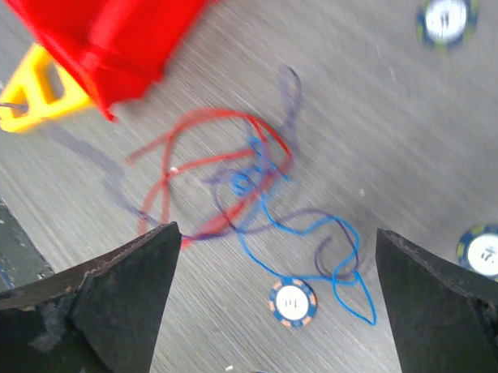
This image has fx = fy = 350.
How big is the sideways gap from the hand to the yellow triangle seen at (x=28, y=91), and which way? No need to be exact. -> 11 in to the left
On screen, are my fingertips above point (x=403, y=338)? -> yes
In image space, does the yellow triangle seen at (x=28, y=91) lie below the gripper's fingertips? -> no
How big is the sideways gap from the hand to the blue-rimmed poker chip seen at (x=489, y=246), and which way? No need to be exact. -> 6 in to the right
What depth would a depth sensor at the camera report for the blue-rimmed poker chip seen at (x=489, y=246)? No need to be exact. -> 9 in
